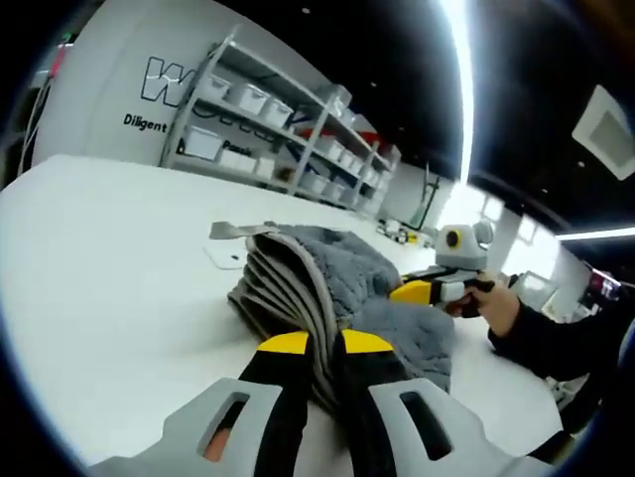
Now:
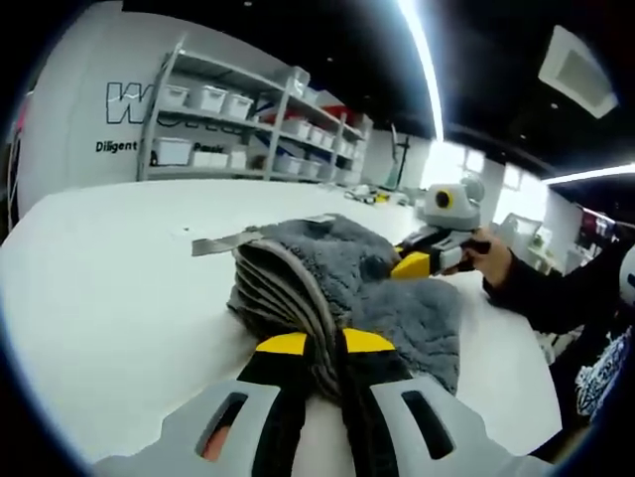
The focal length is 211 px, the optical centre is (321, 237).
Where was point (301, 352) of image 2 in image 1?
on the gripper
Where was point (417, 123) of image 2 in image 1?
[443, 162]
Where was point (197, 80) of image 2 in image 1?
[241, 77]
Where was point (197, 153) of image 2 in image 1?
[226, 151]
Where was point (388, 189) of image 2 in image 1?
[412, 227]
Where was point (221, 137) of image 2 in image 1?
[253, 141]
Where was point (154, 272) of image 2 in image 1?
[210, 341]
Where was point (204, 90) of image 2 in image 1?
[247, 89]
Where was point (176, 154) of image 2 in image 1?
[204, 147]
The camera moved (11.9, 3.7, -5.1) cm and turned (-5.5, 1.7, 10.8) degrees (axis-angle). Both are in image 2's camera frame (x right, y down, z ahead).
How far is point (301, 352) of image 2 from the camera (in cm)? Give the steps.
Same point in image 1: it moves with the camera, so can't triangulate
Estimated depth ≈ 8.7 cm
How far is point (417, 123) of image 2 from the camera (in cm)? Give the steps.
Same point in image 1: (443, 162)
Lens distortion: too large to triangulate
Estimated depth ≈ 432.1 cm
